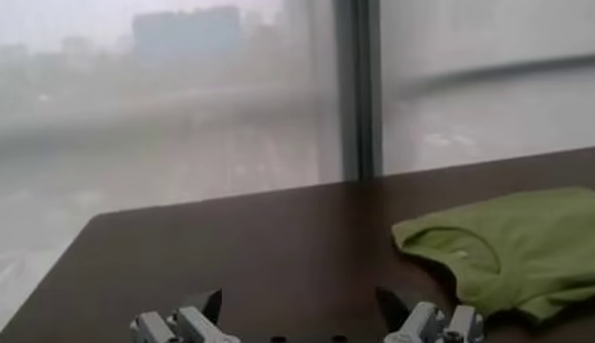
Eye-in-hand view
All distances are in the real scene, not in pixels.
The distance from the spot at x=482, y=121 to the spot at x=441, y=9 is 272 mm.
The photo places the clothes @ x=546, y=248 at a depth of 498 mm.
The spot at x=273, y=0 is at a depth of 851 mm.
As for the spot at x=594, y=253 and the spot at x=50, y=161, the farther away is the spot at x=50, y=161.
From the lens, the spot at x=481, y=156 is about 1032 mm away.
